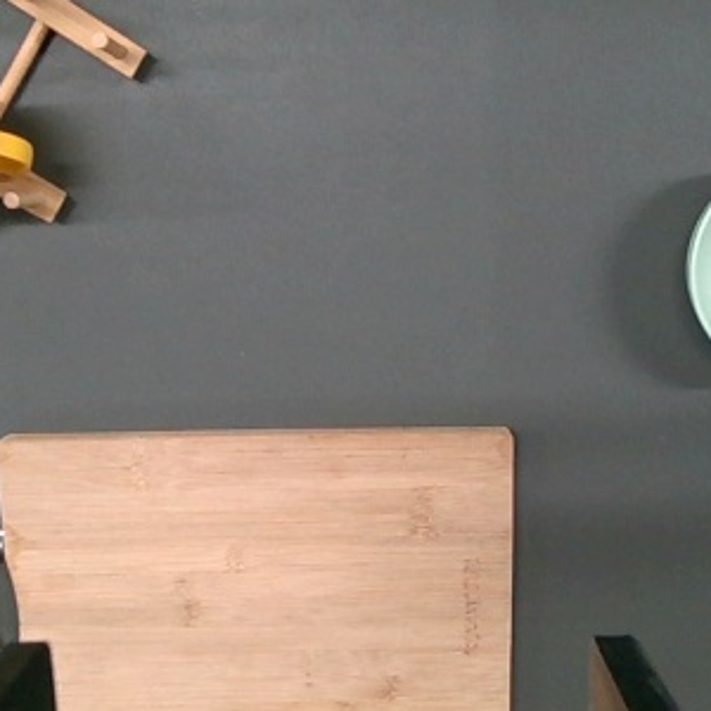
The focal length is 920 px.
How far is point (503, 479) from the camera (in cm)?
59.3
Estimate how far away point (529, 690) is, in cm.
63.1
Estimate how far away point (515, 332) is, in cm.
59.0
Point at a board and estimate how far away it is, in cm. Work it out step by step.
Pixel: (252, 600)
Endpoints: (20, 606), (510, 598)
Span in pixels = sqrt((510 - 20)^2 + (606 - 598)^2) = 490 px
Real span ≈ 32.5 cm
Distance from the camera = focal length * real span / span in pixels = 920 * 32.5 / 490 = 61.0 cm
